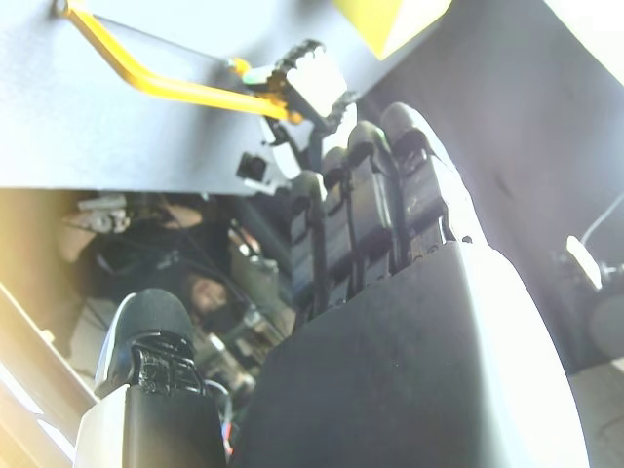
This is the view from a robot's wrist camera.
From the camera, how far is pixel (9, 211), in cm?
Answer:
85.9 centimetres
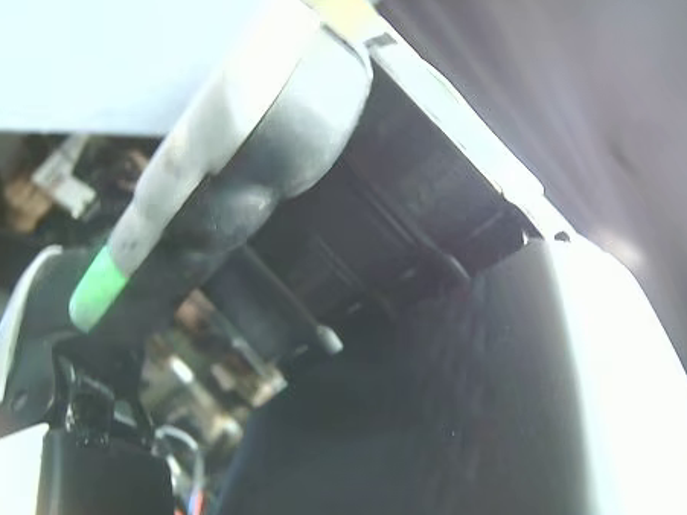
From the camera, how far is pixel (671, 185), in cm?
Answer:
72.1 centimetres
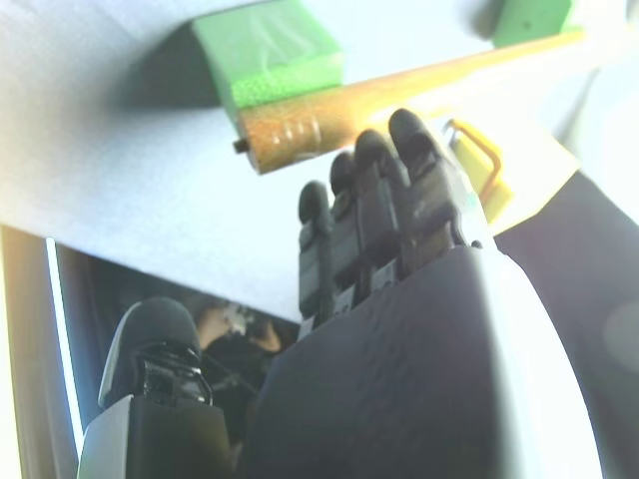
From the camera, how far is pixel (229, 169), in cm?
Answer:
25.8 centimetres
